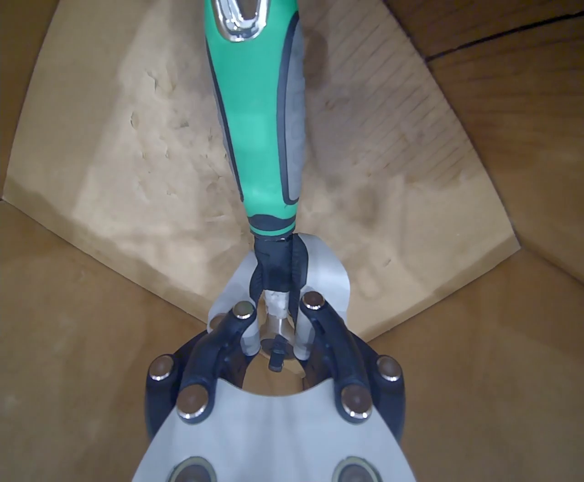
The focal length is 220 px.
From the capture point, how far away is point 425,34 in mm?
77

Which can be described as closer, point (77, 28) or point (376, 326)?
point (77, 28)

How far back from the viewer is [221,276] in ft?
0.538

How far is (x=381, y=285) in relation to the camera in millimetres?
164

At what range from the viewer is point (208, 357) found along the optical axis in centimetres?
6.9

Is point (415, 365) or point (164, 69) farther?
point (415, 365)

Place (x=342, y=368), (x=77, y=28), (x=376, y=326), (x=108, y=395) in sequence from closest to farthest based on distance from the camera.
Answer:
1. (x=342, y=368)
2. (x=77, y=28)
3. (x=108, y=395)
4. (x=376, y=326)

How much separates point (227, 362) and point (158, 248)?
0.108m

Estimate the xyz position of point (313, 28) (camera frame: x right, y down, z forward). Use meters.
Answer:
(0.015, -0.096, 0.089)

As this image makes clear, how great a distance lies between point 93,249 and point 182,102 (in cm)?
12.1

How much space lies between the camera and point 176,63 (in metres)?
0.097

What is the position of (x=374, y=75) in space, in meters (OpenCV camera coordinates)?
(0.045, -0.081, 0.097)

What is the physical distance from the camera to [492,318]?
0.454ft

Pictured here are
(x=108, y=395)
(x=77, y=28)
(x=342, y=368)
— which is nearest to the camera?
(x=342, y=368)

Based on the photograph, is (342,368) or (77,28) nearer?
(342,368)

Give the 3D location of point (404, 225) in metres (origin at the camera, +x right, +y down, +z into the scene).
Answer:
(0.080, -0.013, 0.138)

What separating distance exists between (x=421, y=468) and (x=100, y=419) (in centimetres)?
18.6

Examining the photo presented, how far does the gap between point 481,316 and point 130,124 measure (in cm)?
24.7

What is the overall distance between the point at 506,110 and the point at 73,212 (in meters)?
0.230

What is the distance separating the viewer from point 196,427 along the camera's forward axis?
5.4 cm

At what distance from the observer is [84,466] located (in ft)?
0.335

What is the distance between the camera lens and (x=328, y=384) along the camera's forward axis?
0.061m

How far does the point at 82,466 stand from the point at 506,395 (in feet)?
0.746
